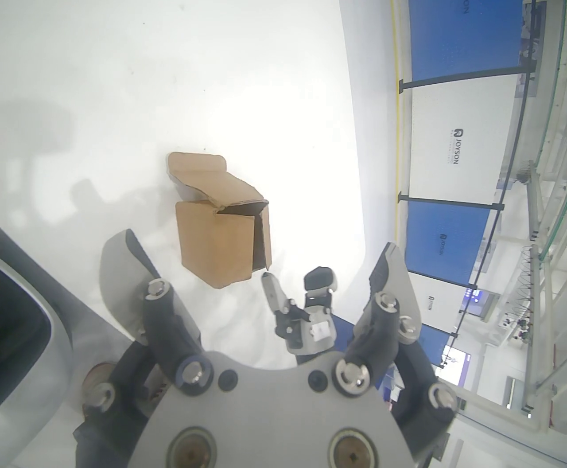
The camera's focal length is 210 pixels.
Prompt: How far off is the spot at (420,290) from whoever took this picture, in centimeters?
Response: 391.5

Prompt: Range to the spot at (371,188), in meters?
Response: 2.411

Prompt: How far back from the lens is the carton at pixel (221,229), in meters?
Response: 0.208

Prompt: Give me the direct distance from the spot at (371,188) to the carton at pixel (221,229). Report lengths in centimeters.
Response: 253.9

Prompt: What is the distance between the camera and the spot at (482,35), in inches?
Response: 66.7

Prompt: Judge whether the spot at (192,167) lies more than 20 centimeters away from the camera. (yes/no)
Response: Yes

